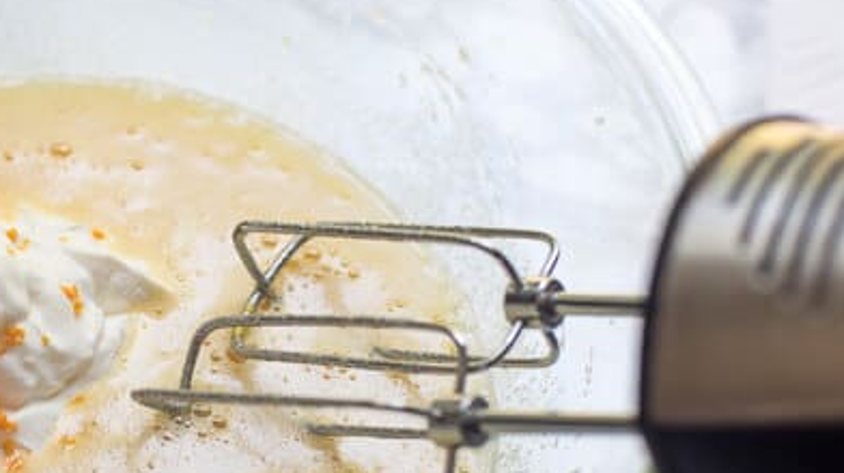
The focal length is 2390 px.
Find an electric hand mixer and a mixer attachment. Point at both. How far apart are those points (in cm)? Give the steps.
Electric hand mixer: at (696, 390), depth ≈ 46.8 cm
Mixer attachment: at (399, 360), depth ≈ 63.6 cm
Difference in the image plane ≈ 3.8 cm
Depth difference = 63.6 - 46.8 = 16.8 cm
Straight-line distance = √(difference in the image plane² + depth difference²) = √(3.8² + 16.8²) = 17.2 cm
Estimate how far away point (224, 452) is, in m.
0.64
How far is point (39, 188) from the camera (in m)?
0.71
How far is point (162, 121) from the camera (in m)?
0.73
